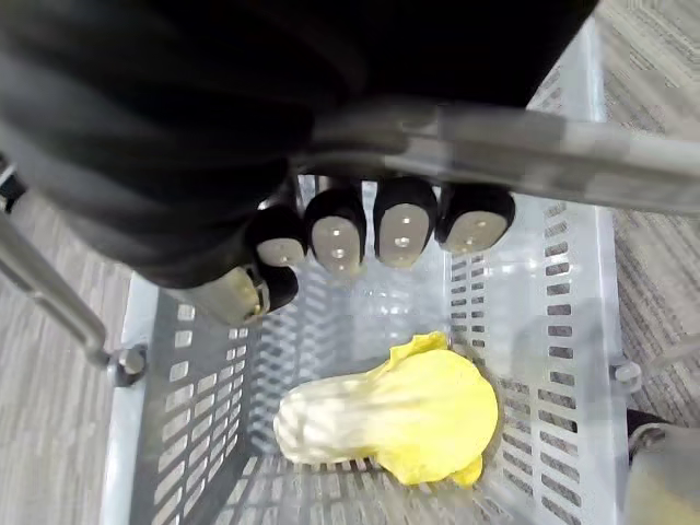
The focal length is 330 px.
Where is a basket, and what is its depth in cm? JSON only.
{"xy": [526, 306], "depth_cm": 23.1}
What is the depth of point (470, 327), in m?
0.32
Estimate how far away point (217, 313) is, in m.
0.10
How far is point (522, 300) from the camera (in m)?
0.24
